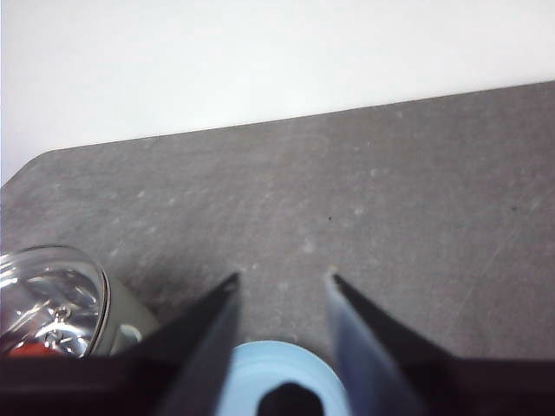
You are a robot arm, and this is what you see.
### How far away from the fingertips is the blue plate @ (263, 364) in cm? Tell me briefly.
That's about 30.3 centimeters.

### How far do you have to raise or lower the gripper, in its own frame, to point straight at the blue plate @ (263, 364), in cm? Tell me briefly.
Move the gripper 22.5 centimeters down.

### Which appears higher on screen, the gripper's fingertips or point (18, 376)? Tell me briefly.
In the frame, the gripper's fingertips appear higher than point (18, 376).

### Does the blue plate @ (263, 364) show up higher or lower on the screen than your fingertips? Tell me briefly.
In the photo, the blue plate @ (263, 364) appears lower than the fingertips.

